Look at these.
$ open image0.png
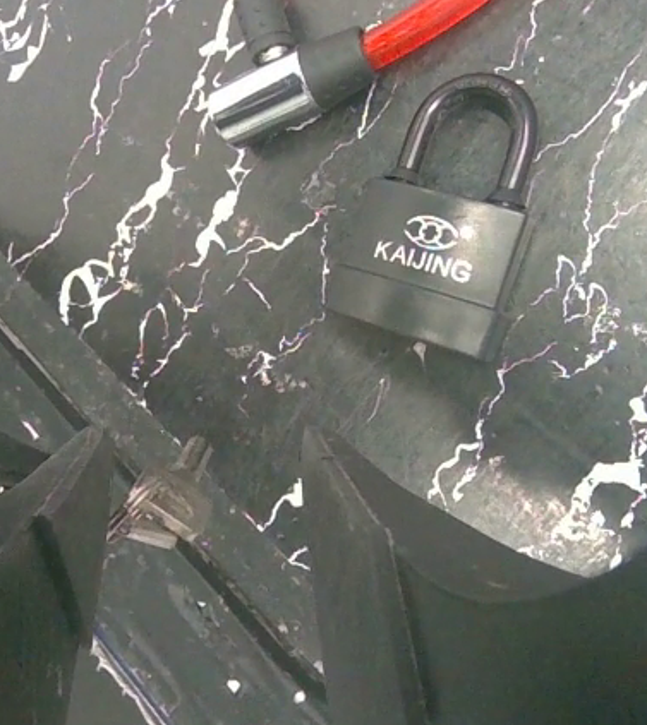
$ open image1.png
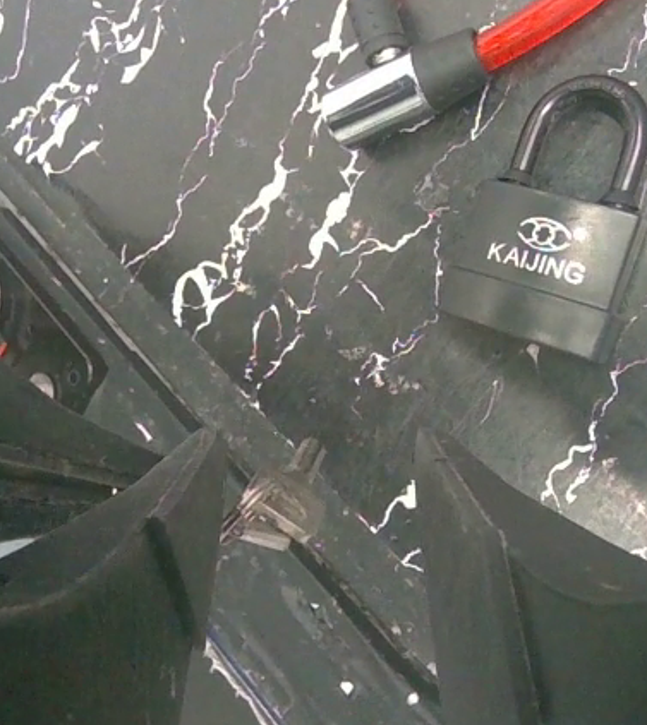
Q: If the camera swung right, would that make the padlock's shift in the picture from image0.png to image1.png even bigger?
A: no
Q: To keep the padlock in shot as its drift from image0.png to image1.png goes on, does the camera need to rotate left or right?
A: right
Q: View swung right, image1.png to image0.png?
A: yes
